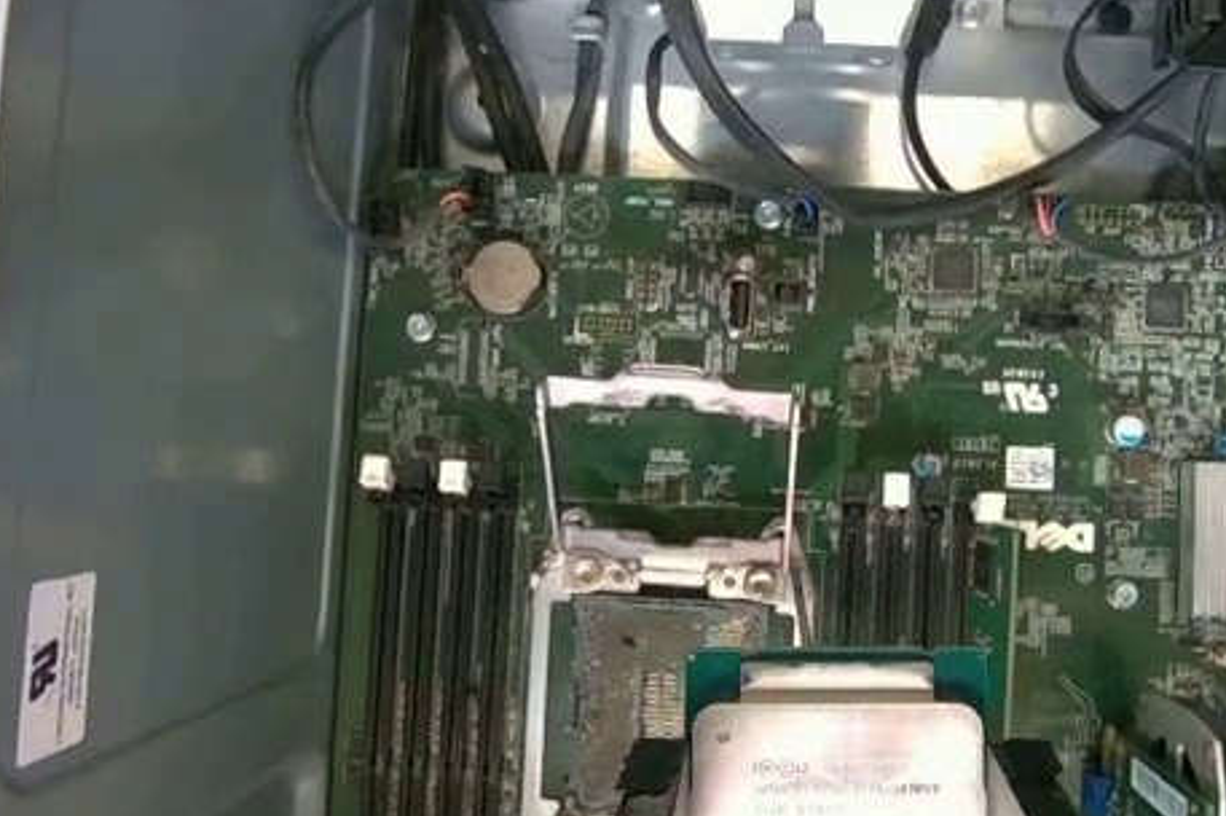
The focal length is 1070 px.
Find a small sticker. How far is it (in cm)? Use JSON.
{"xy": [60, 610], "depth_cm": 17.9}
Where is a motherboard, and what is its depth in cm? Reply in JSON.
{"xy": [680, 420], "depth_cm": 29.0}
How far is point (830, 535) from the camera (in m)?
0.288
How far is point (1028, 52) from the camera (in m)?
0.311
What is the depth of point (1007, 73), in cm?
31.0
